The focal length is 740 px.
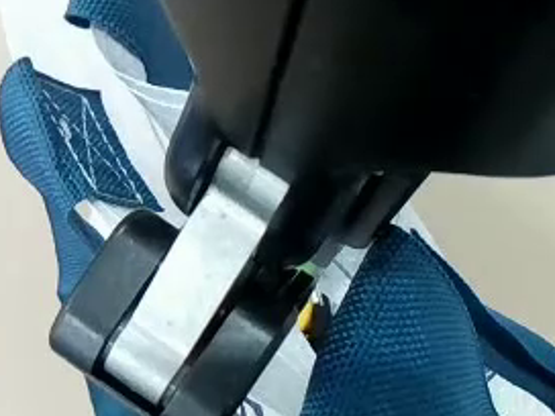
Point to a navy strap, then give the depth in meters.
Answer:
(402,353), 0.120 meters

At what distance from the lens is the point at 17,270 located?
42.3cm

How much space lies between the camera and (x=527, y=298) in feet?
1.320

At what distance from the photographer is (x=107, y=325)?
0.316 ft

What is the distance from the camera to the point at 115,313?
98mm

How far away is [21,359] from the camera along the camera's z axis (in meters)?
0.409

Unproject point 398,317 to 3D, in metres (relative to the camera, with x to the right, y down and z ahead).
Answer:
(0.020, 0.018, 0.120)

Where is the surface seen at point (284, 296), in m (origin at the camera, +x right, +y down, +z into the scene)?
(0.001, 0.012, 0.100)

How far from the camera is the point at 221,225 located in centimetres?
9.1

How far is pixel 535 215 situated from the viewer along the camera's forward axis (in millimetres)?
414

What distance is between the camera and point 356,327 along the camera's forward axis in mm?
118
